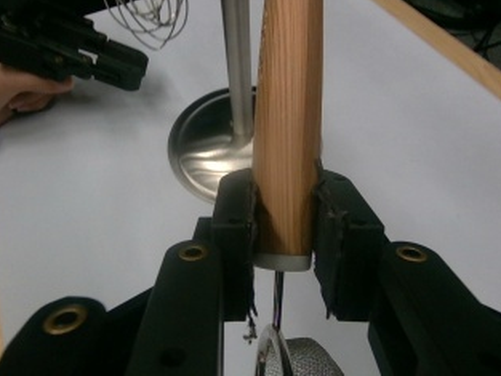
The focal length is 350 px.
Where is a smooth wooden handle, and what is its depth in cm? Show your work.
Pixel: (287, 140)
Edge pixels: (255, 128), (319, 132)
Apparent size = √((319 − 255)² + (132 − 128)²) = 64 px
True size ≈ 1.8 cm
Depth = focal length × true size / apparent size = 350 × 1.8 / 64 = 9.8 cm
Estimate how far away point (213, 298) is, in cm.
6.0
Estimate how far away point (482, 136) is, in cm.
33.5
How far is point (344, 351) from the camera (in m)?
0.242
